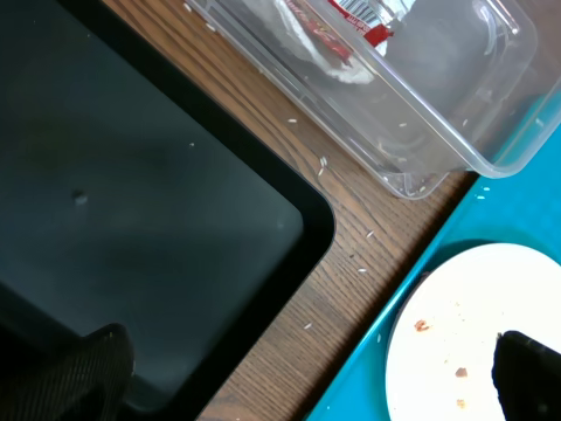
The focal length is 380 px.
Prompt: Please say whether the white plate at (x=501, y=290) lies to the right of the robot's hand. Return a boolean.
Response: True

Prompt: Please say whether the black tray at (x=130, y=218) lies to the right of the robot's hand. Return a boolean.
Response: False

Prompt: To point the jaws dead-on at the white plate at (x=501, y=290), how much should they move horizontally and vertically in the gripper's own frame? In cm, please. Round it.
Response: right: 15, down: 12

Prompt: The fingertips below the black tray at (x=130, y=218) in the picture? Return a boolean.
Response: True

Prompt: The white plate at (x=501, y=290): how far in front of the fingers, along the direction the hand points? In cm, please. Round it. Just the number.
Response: 17

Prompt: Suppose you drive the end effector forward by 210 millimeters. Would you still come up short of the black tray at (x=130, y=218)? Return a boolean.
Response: False

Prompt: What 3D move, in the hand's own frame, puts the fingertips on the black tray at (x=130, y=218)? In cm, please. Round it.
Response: left: 12, down: 4, forward: 14

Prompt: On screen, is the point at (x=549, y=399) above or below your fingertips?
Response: Below

